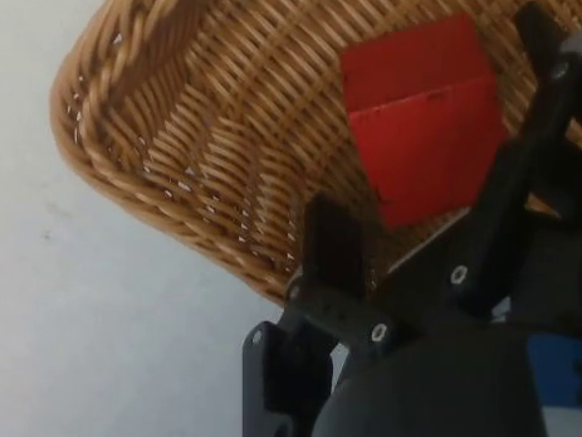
[request] I'd like the distance from the camera to point [311, 35].
[reply] 286 mm.
[request] Which is closer to the camera if you compare point [152, 253] and the basket at [172, 87]?
[reply] The basket at [172, 87].
[request] In this photo, does point [262, 102] lie less than 600 mm from the point the shot was taken from? True or false?
[reply] True.
